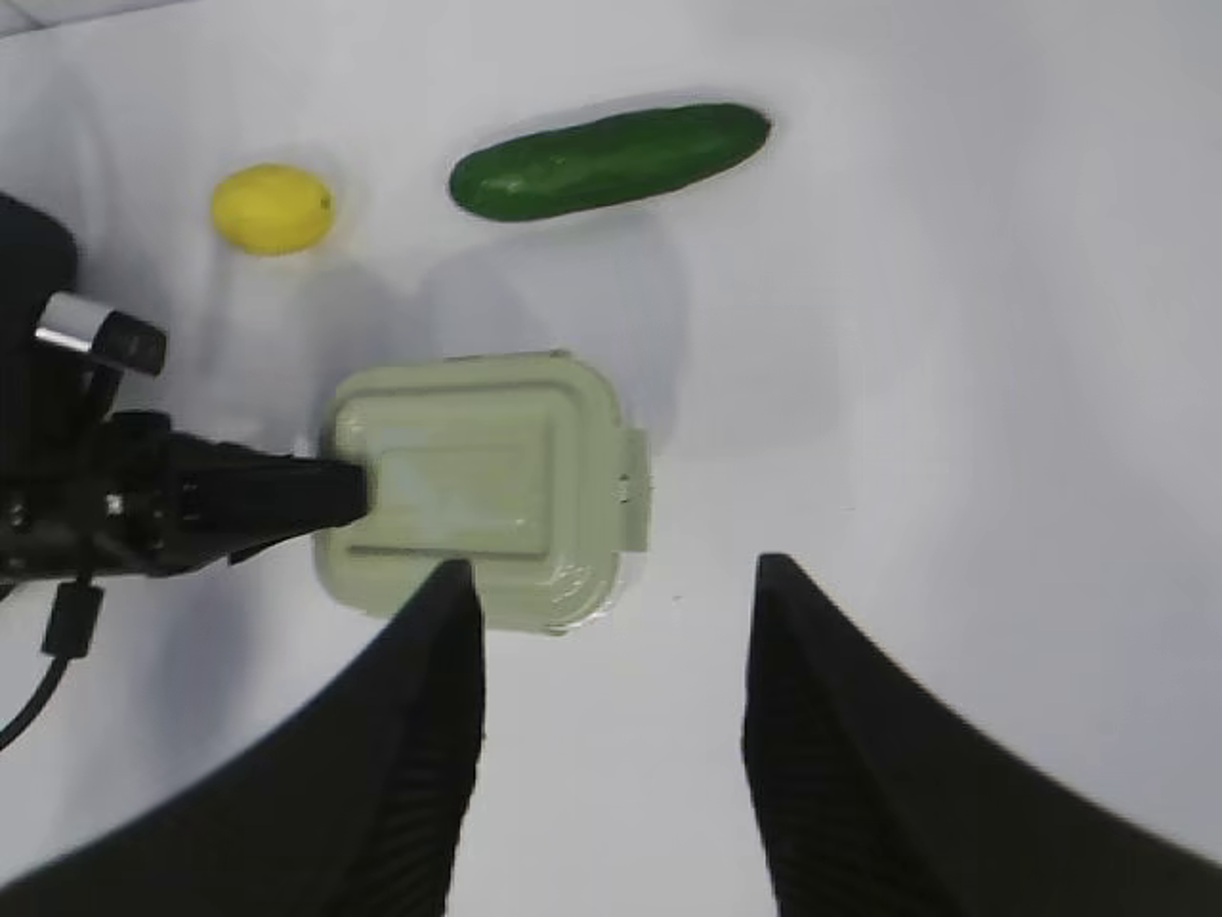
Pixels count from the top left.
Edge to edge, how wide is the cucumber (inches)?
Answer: 1.7 inches
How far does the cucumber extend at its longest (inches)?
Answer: 6.7 inches
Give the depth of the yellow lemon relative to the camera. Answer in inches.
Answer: 20.3 inches
